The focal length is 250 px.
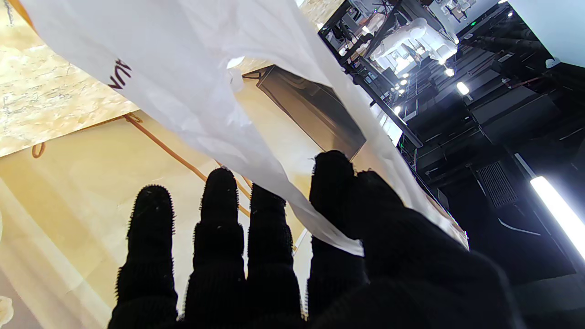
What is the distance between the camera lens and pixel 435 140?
10.052ft

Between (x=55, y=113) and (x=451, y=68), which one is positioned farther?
(x=451, y=68)

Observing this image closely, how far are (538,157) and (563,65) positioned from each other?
1.14 metres

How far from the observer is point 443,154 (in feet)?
9.28

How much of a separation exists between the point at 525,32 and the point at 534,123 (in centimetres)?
134.9

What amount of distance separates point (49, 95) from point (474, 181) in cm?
290.6

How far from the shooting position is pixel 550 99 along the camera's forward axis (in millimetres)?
2174

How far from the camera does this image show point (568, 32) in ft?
6.77

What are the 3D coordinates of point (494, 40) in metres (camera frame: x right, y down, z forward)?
(2.787, -1.604, 3.216)

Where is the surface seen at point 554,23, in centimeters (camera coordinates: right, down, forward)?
(238.9, -121.9, 211.9)

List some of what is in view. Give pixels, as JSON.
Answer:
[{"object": "bag", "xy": [183, 68]}]

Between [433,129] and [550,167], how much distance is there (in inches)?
53.86

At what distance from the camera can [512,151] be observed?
2231mm

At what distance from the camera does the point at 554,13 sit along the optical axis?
2.04 metres

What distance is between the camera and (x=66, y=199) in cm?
36.1

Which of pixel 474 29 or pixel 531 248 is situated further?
pixel 474 29

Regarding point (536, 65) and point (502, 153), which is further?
point (536, 65)

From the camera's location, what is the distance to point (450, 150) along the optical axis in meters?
2.78
